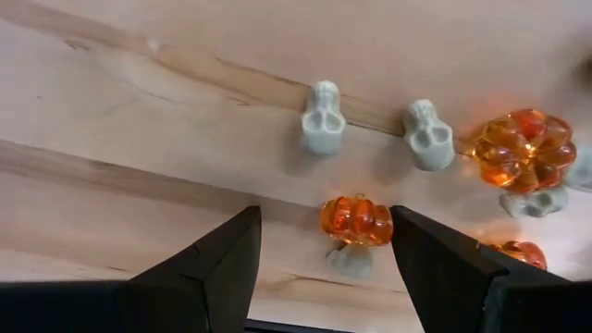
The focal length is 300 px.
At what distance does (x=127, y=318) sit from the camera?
3.7 cm

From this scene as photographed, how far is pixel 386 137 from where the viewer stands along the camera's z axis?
0.284 ft

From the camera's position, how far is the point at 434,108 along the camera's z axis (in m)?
0.080

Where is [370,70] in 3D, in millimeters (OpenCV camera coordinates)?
(17, -24, 74)

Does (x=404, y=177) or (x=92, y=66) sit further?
(x=404, y=177)

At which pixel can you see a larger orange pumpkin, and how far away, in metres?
(524,147), 0.076 metres

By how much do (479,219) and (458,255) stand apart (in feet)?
0.169

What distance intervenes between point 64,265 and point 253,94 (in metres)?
0.121

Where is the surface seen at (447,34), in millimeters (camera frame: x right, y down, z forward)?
(34, -30, 69)

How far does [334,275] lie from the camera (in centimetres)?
13.3

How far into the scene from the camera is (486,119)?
3.27 inches

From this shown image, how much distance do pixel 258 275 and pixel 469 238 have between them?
0.089 metres

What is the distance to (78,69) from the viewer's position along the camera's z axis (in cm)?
7.4

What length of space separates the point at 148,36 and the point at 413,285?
3.82 inches

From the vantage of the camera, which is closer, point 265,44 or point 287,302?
point 265,44

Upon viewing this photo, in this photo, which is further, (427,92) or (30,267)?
(30,267)

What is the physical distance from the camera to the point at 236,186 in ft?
0.325

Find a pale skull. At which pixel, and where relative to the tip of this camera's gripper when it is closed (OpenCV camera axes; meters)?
[350, 261], offset (0.009, 0.019, 0.008)

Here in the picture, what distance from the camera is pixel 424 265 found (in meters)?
0.082

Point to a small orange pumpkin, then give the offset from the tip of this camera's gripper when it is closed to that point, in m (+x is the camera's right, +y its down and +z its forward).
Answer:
(356, 220), offset (0.007, -0.001, -0.013)
